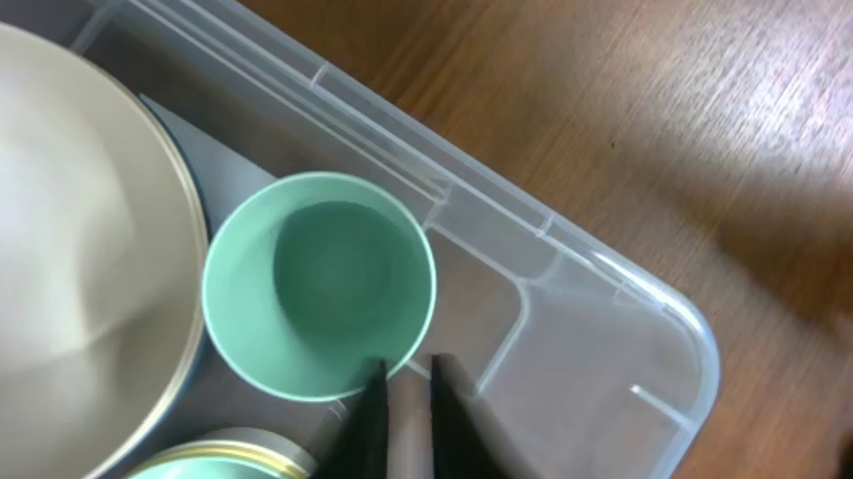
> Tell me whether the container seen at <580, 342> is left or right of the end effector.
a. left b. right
b.
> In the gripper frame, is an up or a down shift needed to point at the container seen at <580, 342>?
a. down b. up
a.
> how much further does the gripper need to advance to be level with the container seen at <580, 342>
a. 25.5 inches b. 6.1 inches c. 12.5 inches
b.
